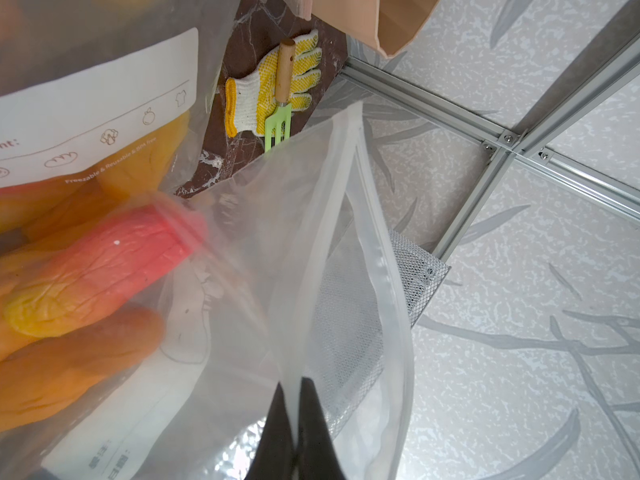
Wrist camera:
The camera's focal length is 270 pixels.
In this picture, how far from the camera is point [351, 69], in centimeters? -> 63.0
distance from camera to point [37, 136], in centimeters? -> 11.5
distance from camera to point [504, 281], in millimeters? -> 555
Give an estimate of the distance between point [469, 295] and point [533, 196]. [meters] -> 0.216
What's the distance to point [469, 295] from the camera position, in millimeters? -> 562
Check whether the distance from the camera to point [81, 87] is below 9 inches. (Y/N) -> Y
